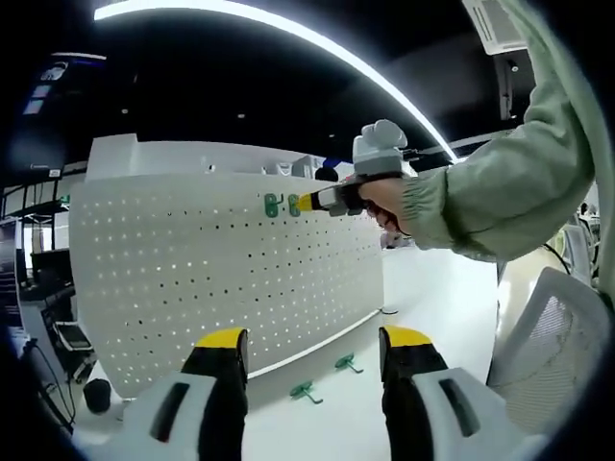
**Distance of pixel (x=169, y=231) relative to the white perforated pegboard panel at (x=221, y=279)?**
From the white perforated pegboard panel at (x=221, y=279) to pixel (x=169, y=231) it is 110 mm.

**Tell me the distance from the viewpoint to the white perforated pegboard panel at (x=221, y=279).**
The distance from the camera to the white perforated pegboard panel at (x=221, y=279) comes out to 295 mm.

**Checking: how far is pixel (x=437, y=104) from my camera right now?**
The distance from the camera to pixel (x=437, y=104) is 2387 mm.

